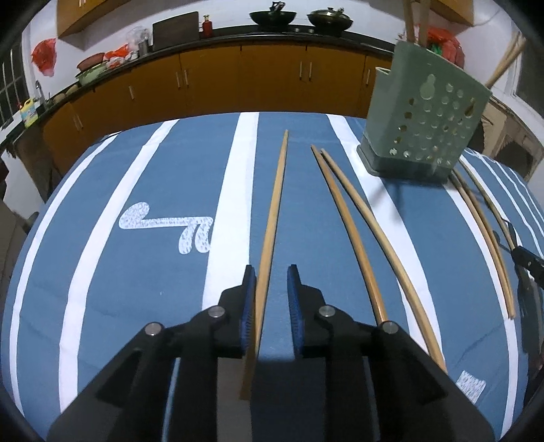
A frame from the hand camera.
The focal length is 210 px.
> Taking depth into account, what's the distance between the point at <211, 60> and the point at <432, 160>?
About 127.9 cm
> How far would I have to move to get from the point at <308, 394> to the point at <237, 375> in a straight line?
About 4.0 cm
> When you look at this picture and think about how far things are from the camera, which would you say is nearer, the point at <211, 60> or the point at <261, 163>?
The point at <261, 163>
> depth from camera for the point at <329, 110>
About 121.9 cm
